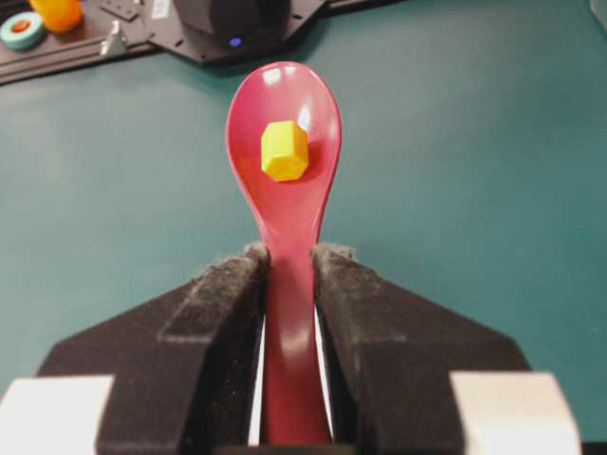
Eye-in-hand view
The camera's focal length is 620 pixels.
Q: What distance is pixel (208, 43) from the camera at?
1. 0.400 m
2. 0.631 m
3. 0.996 m
4. 0.254 m
A: 2.
Q: pixel (602, 427) further from lens than pixel (52, 328)
1. Yes
2. No
A: 2.
Q: How far into the scene is pixel (194, 217), counting from the camera?
1. 0.535 m
2. 0.315 m
A: 1.
Q: Let me know whether pixel (227, 245) is farther from the camera than 0.24 m.
1. Yes
2. No
A: 1.
